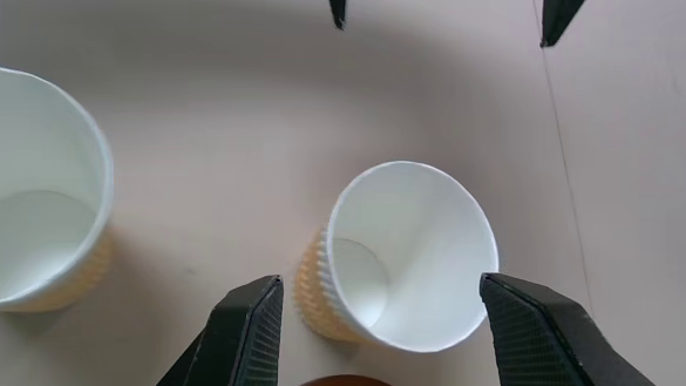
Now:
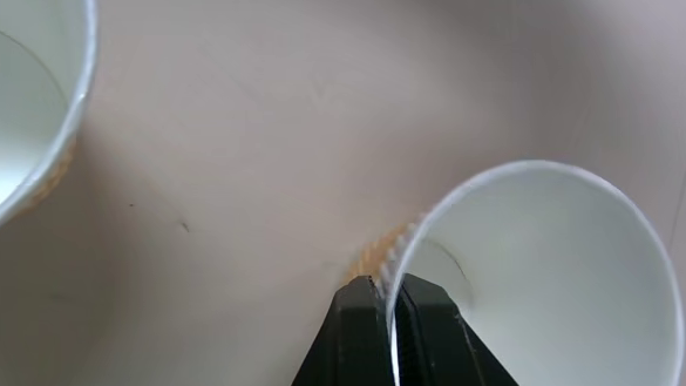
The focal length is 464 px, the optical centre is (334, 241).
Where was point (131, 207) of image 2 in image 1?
[153, 269]
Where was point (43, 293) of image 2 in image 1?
[115, 338]
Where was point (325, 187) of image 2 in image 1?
[276, 218]
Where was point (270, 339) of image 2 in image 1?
hidden
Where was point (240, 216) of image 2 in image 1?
[225, 255]
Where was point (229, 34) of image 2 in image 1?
[181, 147]
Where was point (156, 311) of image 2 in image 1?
[189, 331]
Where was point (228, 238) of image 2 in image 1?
[221, 271]
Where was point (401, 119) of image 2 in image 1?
[314, 158]
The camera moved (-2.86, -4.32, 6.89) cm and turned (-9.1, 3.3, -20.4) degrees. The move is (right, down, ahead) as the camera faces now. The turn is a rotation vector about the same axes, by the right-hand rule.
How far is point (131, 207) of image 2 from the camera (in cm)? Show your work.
In image 1: (153, 269)
Lens distortion: small
With the camera's turn undone = (153, 269) rotated by (9.1, -3.3, 20.4) degrees = (134, 124)
Disparity in y = 124 − 207 = -83 px
Pixels from centre = 124 − 241 = -117 px
Depth = (focal length × move down − pixels from centre × move ahead) ÷ disparity = (464 × (-4.32) − (-117) × 6.89) ÷ (-83) = (-2004.48 − (-806.13)) ÷ (-83) = -1198.35 ÷ (-83) = 14.4 cm
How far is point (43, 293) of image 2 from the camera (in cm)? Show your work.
In image 1: (115, 338)
Lens distortion: small
With the camera's turn undone = (115, 338) rotated by (9.1, -3.3, 20.4) degrees = (76, 178)
Disparity in y = 178 − 293 = -115 px
Pixels from centre = 178 − 241 = -63 px
Depth = (focal length × move down − pixels from centre × move ahead) ÷ disparity = (464 × (-4.32) − (-63) × 6.89) ÷ (-115) = (-2004.48 − (-434.07)) ÷ (-115) = -1570.41 ÷ (-115) = 13.7 cm
